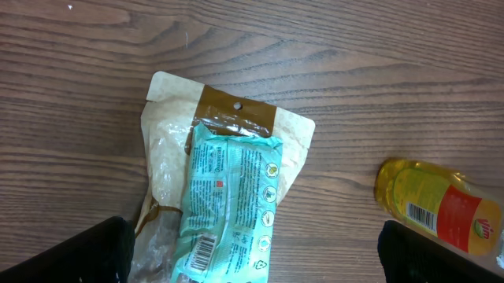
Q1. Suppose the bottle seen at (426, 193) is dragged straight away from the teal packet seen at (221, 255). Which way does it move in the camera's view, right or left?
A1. Right.

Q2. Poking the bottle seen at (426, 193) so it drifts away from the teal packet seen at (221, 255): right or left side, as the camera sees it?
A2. Left.

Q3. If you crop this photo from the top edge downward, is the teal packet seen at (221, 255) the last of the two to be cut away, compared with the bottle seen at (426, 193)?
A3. Yes.

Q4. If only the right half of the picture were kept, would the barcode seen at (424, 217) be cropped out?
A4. No.

